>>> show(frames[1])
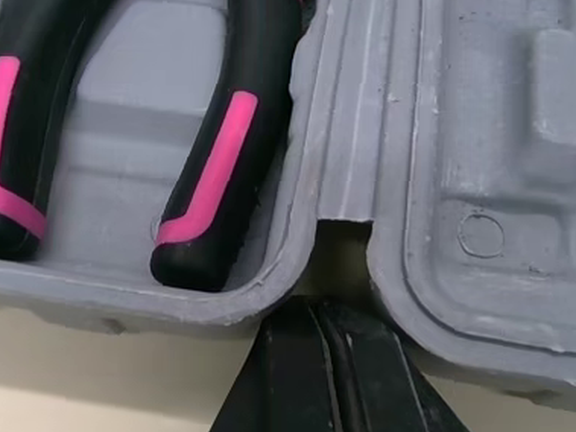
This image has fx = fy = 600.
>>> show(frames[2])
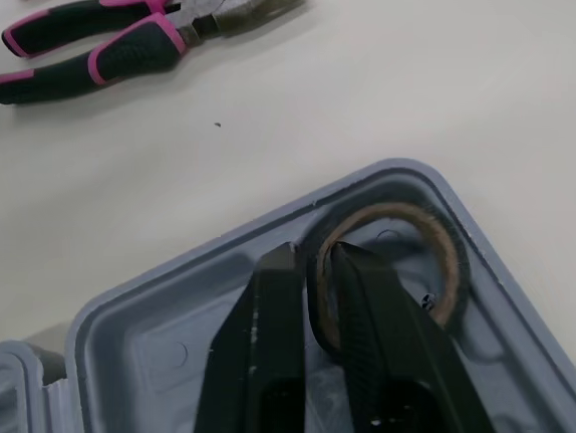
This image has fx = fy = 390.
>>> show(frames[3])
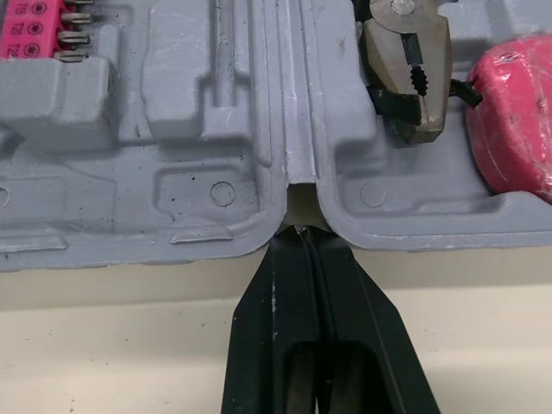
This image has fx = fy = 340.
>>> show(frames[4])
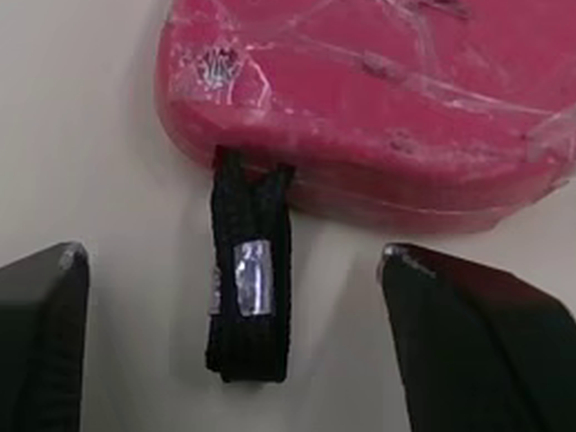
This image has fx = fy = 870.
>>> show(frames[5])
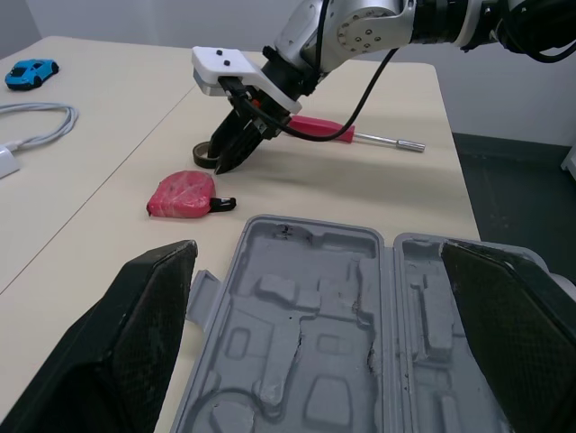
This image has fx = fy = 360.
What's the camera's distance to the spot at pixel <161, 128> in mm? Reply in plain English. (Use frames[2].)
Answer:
Looking through the camera, the spot at pixel <161, 128> is about 161 mm away.
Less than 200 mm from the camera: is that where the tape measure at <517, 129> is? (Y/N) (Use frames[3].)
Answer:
Y
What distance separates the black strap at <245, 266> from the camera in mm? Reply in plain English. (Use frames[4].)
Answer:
In camera coordinates, the black strap at <245, 266> has a depth of 99 mm.
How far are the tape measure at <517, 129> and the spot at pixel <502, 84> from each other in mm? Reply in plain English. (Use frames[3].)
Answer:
In the real scene, the tape measure at <517, 129> and the spot at pixel <502, 84> are separated by 15 mm, point to point.
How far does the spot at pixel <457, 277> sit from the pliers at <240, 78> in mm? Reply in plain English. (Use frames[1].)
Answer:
The actual distance between the pliers at <240, 78> and the spot at pixel <457, 277> is close to 46 mm.
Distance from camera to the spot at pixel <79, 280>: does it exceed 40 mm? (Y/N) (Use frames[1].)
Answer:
Y
